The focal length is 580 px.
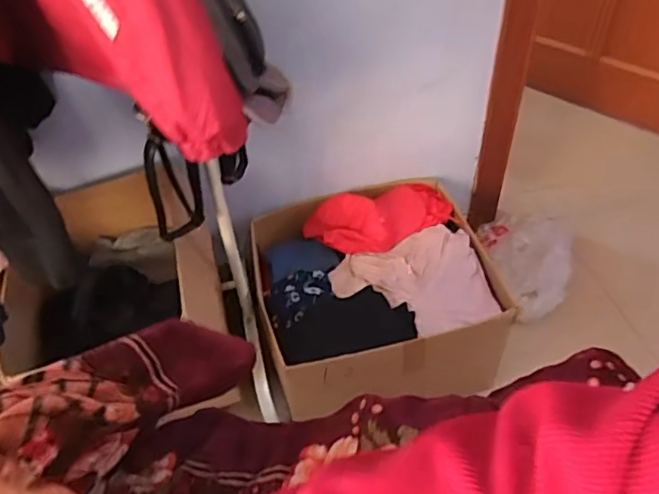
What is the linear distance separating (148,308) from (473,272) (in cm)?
65.9

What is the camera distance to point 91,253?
1.183 m

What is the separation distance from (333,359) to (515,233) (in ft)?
2.087

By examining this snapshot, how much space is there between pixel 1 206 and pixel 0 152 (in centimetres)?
6.8

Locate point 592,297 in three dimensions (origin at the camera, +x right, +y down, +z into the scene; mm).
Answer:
(639, 122, 1402)

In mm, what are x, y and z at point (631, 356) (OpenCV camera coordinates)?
(687, 250, 1314)

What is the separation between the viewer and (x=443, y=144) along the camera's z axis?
1.368 metres

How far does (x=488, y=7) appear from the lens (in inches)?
49.27

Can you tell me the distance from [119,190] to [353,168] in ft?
1.740

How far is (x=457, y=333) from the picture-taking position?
108.9 cm

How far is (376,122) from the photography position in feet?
4.249

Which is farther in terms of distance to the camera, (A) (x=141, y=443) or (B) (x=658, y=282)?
(B) (x=658, y=282)

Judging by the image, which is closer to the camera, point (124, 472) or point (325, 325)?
point (124, 472)

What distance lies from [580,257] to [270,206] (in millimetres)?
795

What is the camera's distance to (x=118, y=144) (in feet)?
3.680

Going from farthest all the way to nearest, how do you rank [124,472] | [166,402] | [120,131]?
[120,131], [124,472], [166,402]

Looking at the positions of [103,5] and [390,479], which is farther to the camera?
[103,5]

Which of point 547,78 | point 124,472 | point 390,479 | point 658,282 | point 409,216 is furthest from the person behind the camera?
point 547,78

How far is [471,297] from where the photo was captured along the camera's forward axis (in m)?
1.183

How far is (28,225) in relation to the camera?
2.260 feet

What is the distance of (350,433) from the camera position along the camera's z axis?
1.974 feet

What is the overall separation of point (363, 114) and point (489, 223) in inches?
19.43

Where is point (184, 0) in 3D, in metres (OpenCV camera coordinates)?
(-0.124, -0.211, 0.494)
